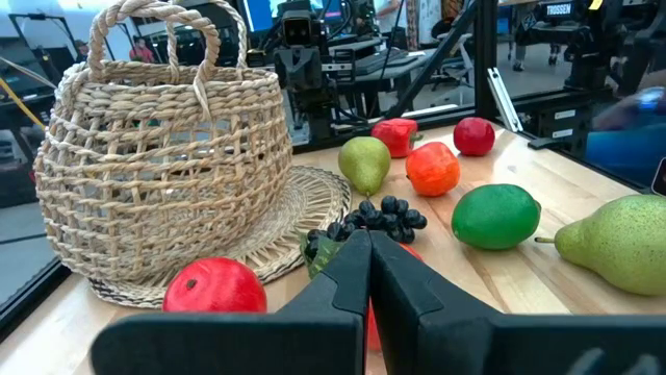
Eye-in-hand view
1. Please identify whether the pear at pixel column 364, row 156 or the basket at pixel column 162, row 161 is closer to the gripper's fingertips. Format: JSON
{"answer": "basket"}
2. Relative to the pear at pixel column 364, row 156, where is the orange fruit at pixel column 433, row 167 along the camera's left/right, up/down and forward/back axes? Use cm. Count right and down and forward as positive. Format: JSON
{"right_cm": 8.2, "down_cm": 2.0, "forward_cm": -6.5}
